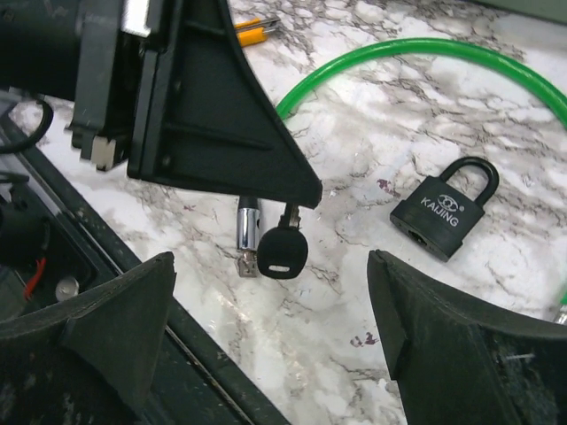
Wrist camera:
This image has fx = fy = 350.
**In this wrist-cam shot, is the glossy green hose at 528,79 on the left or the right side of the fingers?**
In this image, the glossy green hose at 528,79 sits on the gripper's right.

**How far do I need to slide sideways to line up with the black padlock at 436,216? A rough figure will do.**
The lateral move that lines the hand up with the black padlock at 436,216 is 12 centimeters right.

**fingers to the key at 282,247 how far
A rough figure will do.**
The gap from the gripper tips to the key at 282,247 is around 3 centimeters.

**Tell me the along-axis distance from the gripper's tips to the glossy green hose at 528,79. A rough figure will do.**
Only counting the approach direction, the glossy green hose at 528,79 is forward of the fingertip plane by 20 centimeters.

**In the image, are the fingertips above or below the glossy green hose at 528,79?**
The fingertips appear below the glossy green hose at 528,79 in the image.

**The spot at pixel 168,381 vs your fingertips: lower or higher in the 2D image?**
The spot at pixel 168,381 is lower in the 2D image.

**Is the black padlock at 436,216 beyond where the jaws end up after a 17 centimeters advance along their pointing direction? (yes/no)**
No.

